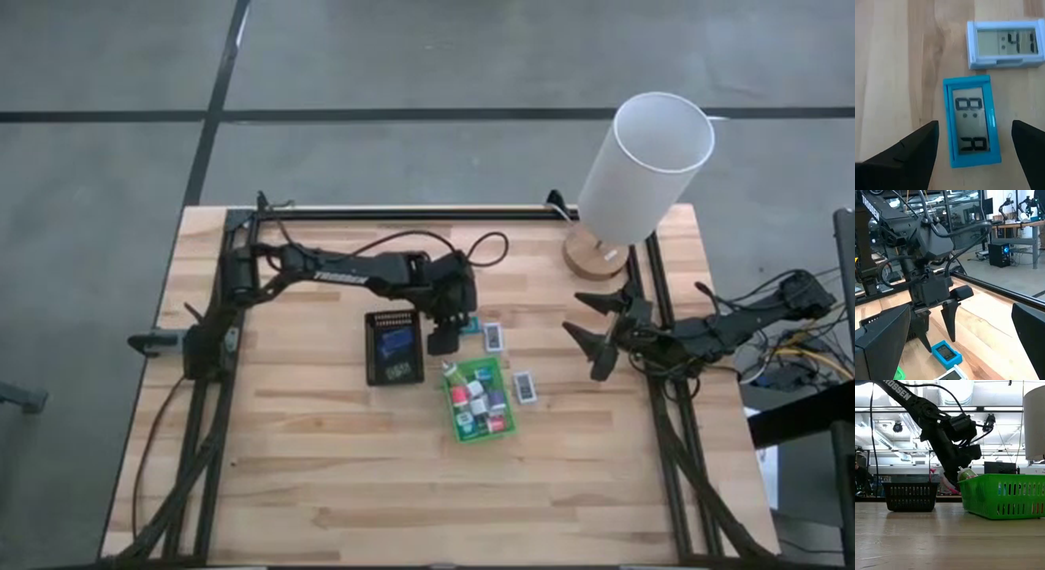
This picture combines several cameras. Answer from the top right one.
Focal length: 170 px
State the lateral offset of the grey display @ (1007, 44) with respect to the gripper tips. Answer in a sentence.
The left/right gap between the gripper fingers and the grey display @ (1007, 44) measures 1.0 in right.
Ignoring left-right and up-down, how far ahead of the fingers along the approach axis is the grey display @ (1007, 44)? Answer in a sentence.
Along the gripper's pointing direction, the grey display @ (1007, 44) lies ahead of the fingertips by 1.6 in.
